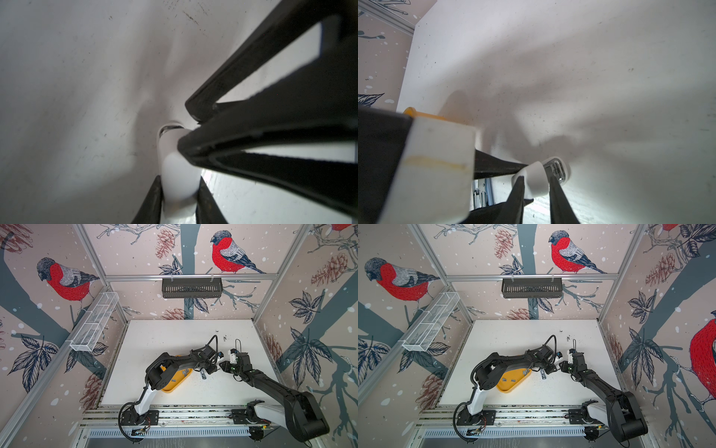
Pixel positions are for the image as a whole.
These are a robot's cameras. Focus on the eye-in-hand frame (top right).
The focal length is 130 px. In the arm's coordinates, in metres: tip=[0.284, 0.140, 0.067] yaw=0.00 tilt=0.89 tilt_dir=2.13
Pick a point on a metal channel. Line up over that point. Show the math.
Metal channel: pixel (557, 170)
Where the gripper would land: (542, 178)
Offset right in the image: about -0.002 m
Offset up in the image: about 0.000 m
Image right, in the arm's axes = (cos(yaw), sin(yaw)) = (cos(0.00), sin(0.00)) = (1.000, 0.000)
Image up, in the arm's axes = (-sin(yaw), cos(yaw)) = (0.000, 1.000)
Move = offset right * image right + offset up * image up = -0.002 * (1.000, 0.000) + 0.000 * (0.000, 1.000) = (-0.002, 0.000) m
New position = tip + move = (0.284, 0.140) + (-0.002, 0.000) = (0.282, 0.140) m
Distance to move = sqrt((-0.002)^2 + 0.000^2) = 0.002 m
Lined up already (within 0.02 m)? 0.002 < 0.02, so yes
